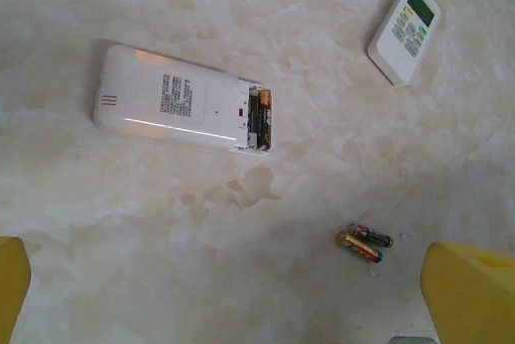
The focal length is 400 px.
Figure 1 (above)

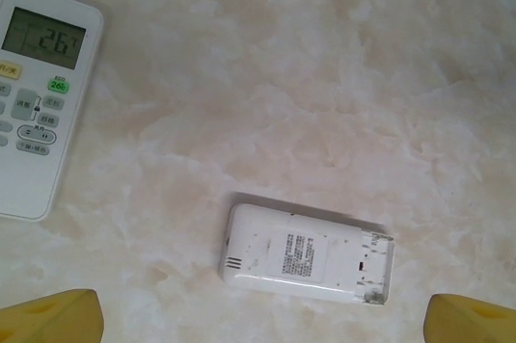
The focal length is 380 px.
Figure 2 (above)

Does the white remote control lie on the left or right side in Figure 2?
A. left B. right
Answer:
A. left
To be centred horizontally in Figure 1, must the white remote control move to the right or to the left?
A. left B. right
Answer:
A. left
